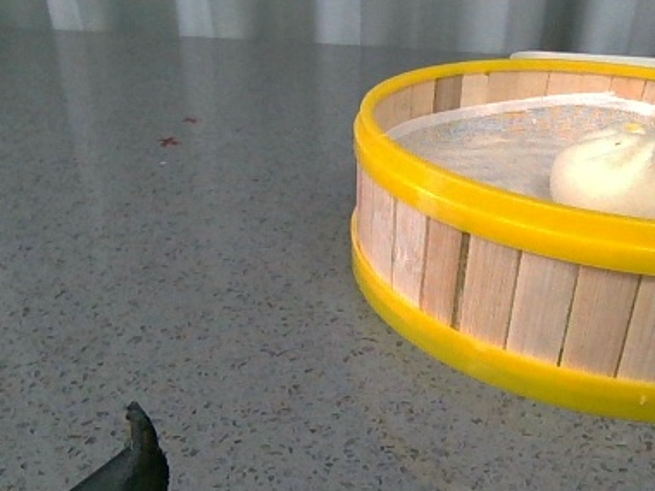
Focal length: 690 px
What is the direct line distance between the pale liner seen at <490, 154> and the bun seen at <624, 171> in mm?
=> 98
please estimate depth for the bun seen at <624, 171>
Measure in mm.
=> 262
Say which is more distant from the camera: the steamer basket seen at <595, 317> or the pale liner seen at <490, 154>.
=> pale liner
How far away from the viewer does the spot at <147, 166> sit in mm?
=> 418
Give me the difference in range between the spot at <502, 161> and the spot at <586, 478>, the first being farther. Measure in mm.
=> 157
Distance from the spot at <31, 245> to the steamer basket seen at <595, 317> in mm?
=> 250
Between the spot at <318, 302> and the spot at <540, 433>, what's the distance in mm?
=> 107
